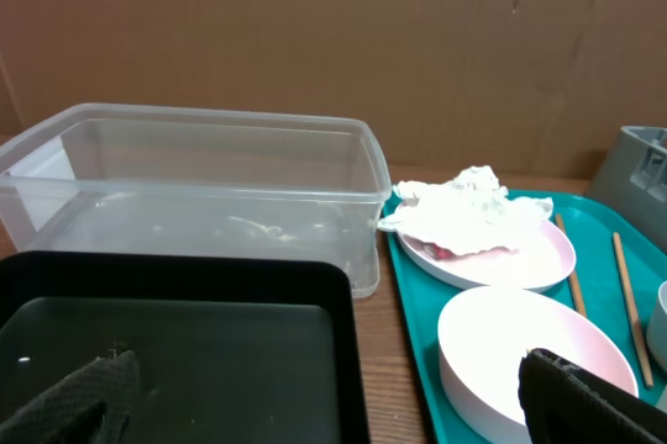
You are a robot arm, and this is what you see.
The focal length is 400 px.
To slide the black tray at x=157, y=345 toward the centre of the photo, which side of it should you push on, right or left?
left
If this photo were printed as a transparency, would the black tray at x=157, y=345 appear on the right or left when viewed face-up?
left
